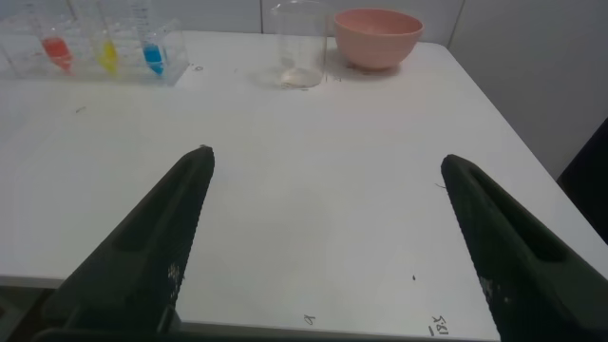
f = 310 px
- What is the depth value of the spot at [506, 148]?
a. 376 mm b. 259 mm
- a.
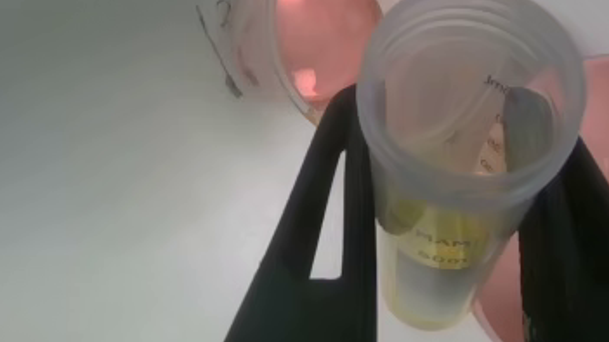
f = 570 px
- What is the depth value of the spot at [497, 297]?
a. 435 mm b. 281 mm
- b.
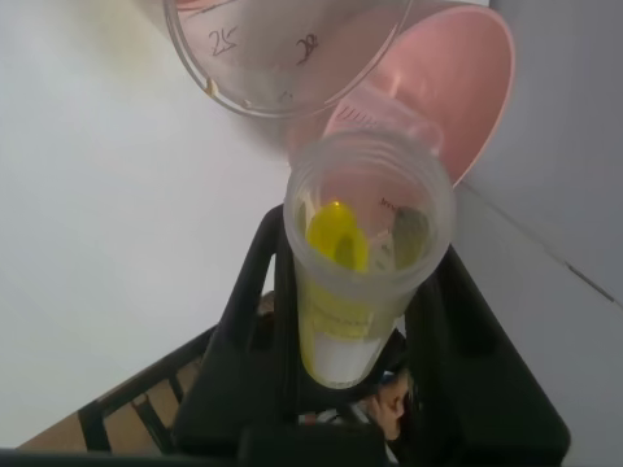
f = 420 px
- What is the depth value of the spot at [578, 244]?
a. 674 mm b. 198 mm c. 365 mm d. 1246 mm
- c.
